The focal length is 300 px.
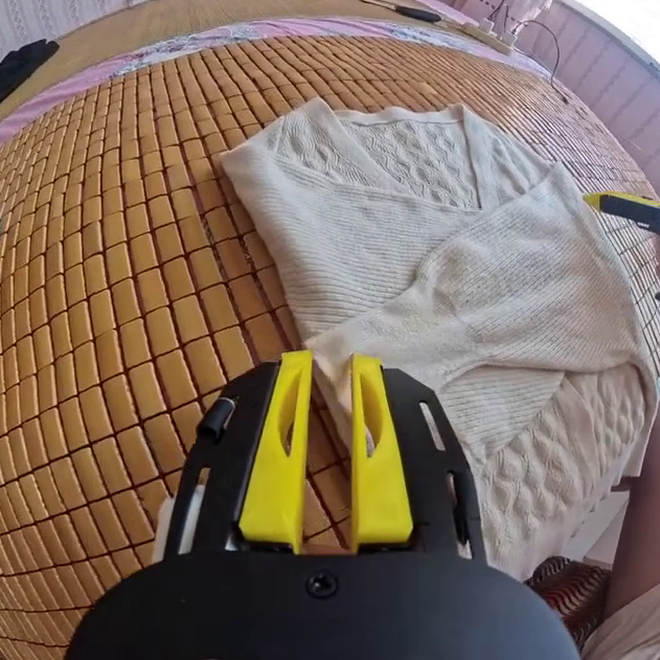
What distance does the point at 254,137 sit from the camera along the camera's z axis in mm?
306

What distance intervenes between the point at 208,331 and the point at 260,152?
206 millimetres

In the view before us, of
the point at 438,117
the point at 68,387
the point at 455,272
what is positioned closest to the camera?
the point at 68,387

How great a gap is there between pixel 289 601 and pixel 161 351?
0.750 ft

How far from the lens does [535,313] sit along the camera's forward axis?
277 millimetres

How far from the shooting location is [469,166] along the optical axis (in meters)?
0.361

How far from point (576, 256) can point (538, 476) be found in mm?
302

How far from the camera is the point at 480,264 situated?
0.289 m

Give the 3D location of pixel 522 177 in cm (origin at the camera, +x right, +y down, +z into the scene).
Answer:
(29.1, -23.9, 36.3)

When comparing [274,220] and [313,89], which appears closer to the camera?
[274,220]

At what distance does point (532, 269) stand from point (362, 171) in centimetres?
23.1

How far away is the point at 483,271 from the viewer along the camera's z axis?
286mm

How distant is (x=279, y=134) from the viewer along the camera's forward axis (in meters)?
0.313

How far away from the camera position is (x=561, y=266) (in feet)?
1.008

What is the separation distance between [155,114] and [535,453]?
0.645 meters

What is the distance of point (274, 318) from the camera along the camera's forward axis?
24.8 cm

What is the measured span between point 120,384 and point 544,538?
1.400ft

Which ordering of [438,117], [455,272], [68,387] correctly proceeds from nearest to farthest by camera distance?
[68,387]
[455,272]
[438,117]

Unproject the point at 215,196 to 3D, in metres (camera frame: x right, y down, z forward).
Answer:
(-0.120, -0.143, 0.284)

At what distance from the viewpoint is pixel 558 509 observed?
0.209 metres

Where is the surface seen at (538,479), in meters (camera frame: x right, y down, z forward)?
(0.200, 0.139, 0.217)

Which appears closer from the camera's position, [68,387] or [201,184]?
[68,387]

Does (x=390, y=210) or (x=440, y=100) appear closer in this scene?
(x=390, y=210)
